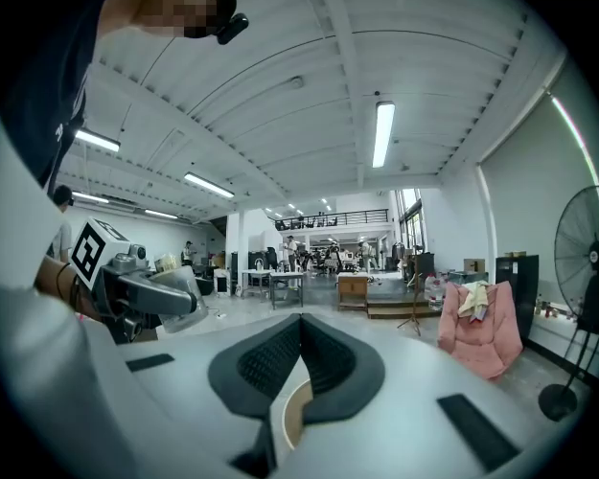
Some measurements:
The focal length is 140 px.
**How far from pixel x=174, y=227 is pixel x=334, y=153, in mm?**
5944 mm or so.

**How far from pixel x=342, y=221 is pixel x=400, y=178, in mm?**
2630 mm or so.

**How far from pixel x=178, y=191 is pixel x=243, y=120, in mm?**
3136 mm or so.

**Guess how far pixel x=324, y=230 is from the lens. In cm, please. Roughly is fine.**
The camera is 523 cm from pixel x=324, y=230.

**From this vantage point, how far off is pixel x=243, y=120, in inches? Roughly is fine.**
The depth is 61 in.

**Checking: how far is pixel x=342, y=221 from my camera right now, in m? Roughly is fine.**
It's about 5.22 m away.

